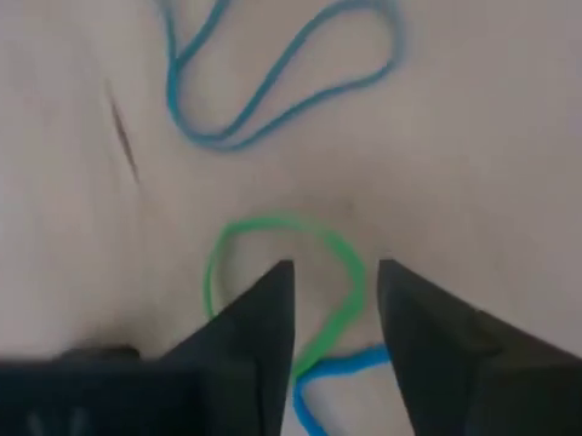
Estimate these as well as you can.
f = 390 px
1. Does the spot at pixel (29, 373) fall at a range of less than 19 mm from the camera? Reply YES or NO.
NO.
2. what's the real distance the spot at pixel (354, 343) to the spot at pixel (189, 200)
I need it in millimetres. Leave out the unit.
76
3. When you look at this photo, can you tell me which of the two, the spot at pixel (354, 343) or the spot at pixel (250, 309), is positioned farther away from the camera that took it?
spot at pixel (354, 343)
